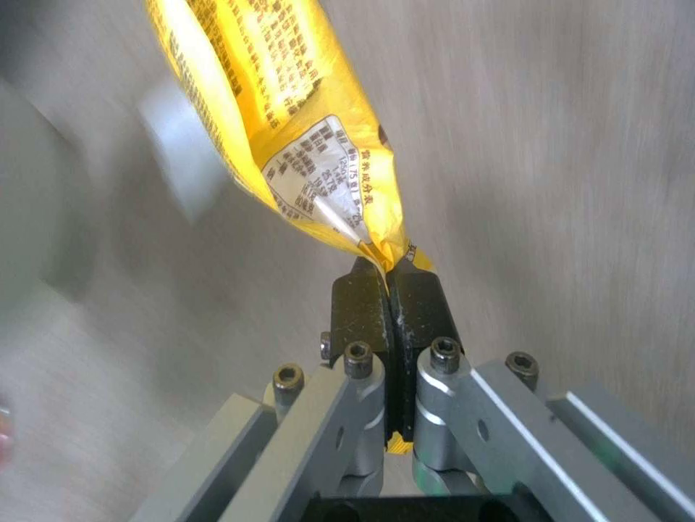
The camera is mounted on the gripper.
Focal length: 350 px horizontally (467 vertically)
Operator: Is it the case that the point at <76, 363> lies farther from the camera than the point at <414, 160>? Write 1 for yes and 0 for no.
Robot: 1
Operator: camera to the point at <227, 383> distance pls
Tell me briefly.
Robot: Close to 16.1 inches.
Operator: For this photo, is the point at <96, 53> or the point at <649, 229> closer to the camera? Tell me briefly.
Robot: The point at <649, 229>.
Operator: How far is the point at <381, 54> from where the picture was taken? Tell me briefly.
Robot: Maybe 16.1 inches.
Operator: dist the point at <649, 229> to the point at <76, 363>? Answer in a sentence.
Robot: The distance is about 26.7 inches.
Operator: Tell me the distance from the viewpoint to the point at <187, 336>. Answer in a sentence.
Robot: It's 17.3 inches away.
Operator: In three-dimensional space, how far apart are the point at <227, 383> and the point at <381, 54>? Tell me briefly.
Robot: 13.3 inches or so.
